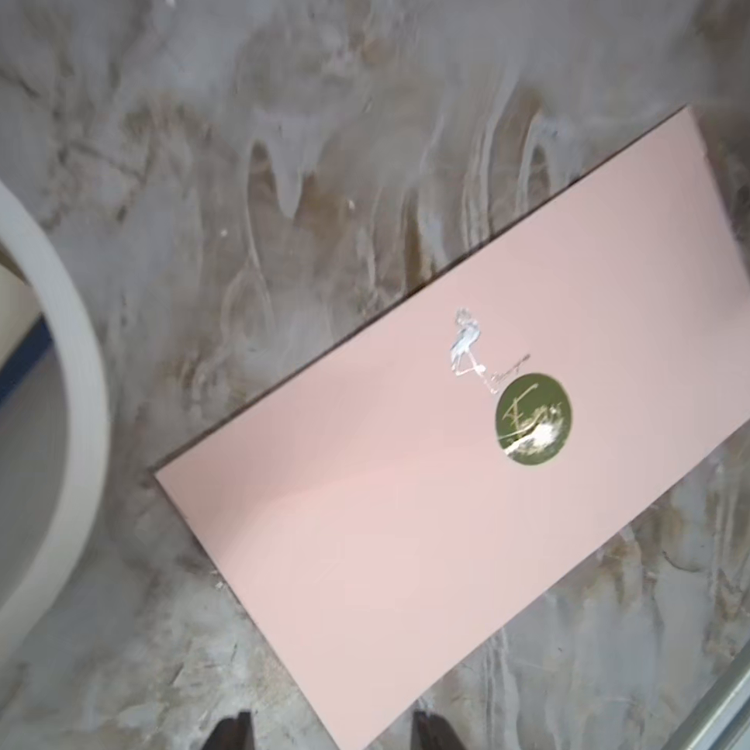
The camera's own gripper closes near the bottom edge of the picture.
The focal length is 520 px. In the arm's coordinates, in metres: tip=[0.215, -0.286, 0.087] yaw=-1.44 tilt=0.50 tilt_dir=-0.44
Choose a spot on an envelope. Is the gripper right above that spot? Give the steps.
Envelope: at (435, 469)
Where the gripper would land: (271, 604)
Gap right in the picture: about 0.057 m
Gap up in the picture: about 0.039 m
Picture right, in the arm's axes = (cos(yaw), sin(yaw)) = (cos(-1.44), sin(-1.44)) = (0.130, -0.991)
Picture up, in the arm's axes = (-sin(yaw), cos(yaw)) = (0.991, 0.130)
Move = gap right * picture right + gap up * picture up = 0.057 * (0.130, -0.991) + 0.039 * (0.991, 0.130) = (0.046, -0.051) m
New position = tip + move = (0.215, -0.286) + (0.046, -0.051) = (0.261, -0.337) m
Length of the move = sqrt(0.046^2 + (-0.051)^2) = 0.069 m
Lined up (within 0.02 m)? 0.069 >= 0.02, so no
